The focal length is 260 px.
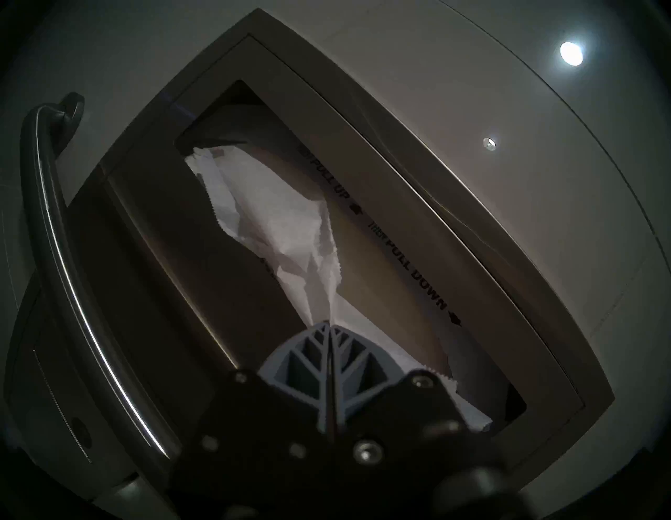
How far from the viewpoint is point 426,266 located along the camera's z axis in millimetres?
157

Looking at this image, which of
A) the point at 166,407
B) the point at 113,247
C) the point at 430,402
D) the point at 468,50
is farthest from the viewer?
the point at 113,247

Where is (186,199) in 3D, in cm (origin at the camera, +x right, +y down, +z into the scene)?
(-11.1, -4.5, 18.8)

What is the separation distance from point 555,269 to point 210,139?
27.2 cm

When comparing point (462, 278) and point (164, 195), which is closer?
point (462, 278)

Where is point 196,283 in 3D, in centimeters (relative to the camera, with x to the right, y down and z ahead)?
(-10.0, 1.9, 18.4)

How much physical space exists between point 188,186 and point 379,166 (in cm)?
14.5

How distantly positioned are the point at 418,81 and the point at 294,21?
0.407 feet

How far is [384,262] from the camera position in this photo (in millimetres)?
174

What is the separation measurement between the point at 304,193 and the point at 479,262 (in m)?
0.125

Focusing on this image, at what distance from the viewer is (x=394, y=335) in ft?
0.558

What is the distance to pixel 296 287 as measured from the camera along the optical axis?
5.39 inches

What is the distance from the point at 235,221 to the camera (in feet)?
0.524

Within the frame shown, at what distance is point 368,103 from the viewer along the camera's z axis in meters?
0.170

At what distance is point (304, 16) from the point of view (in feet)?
0.620

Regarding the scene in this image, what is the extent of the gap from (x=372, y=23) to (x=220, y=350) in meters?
0.283

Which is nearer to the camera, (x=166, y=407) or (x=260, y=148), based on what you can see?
(x=166, y=407)

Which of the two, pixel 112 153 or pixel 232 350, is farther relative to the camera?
pixel 112 153

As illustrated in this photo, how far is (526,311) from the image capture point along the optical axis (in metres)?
0.145

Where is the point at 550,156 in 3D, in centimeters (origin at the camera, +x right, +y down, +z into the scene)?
(15.5, -7.2, 15.4)

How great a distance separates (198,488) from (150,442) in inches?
4.88

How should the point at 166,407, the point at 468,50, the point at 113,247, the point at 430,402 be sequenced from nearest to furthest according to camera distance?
the point at 430,402 < the point at 166,407 < the point at 468,50 < the point at 113,247

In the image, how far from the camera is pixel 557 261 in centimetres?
15.0
